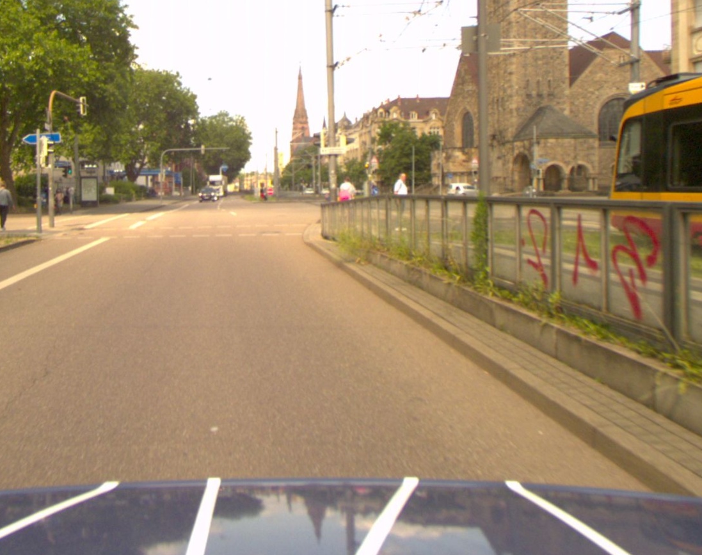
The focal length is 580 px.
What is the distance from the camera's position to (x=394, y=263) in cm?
919

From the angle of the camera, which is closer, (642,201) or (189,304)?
(189,304)

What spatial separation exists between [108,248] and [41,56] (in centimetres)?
1851

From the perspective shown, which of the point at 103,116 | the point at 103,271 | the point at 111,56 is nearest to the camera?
the point at 103,271

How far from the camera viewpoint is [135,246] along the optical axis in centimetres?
1494

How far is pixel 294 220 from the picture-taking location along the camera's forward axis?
24.8 meters

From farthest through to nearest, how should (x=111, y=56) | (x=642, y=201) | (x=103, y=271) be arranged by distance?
(x=111, y=56), (x=642, y=201), (x=103, y=271)

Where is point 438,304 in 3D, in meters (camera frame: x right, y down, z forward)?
(0.86, 0.27, 7.23)

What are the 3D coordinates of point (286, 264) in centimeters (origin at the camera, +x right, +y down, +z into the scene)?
(-148, -28, 1215)

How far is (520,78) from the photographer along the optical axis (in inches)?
2925

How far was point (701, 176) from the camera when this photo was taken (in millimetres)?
12326

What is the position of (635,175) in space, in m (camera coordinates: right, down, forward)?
(5.71, -2.27, 13.92)

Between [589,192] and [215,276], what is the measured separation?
6670 cm

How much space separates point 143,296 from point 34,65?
25.3 m

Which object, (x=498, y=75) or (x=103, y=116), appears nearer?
(x=103, y=116)

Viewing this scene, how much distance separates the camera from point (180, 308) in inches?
303

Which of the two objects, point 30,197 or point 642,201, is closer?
point 642,201

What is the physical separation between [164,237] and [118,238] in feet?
4.64

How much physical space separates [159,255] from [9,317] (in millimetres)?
6301

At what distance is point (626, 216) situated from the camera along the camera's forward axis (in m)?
14.3

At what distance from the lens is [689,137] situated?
1210 centimetres

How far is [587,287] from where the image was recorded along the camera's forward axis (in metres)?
4.72

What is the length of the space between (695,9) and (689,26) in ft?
2.80
